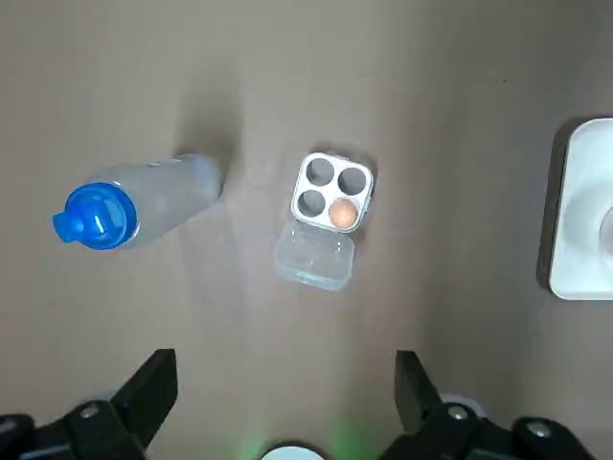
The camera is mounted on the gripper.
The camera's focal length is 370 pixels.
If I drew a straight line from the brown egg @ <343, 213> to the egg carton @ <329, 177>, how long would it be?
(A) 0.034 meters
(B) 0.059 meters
B

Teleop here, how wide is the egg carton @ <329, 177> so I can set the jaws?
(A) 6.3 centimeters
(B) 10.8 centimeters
B

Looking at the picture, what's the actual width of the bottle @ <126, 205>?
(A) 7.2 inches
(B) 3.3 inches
B

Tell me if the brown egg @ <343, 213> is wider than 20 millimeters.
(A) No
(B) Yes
B

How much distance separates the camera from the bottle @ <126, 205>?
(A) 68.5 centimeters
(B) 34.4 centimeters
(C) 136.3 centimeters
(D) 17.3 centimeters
B

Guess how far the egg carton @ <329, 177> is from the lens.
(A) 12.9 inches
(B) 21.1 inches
B

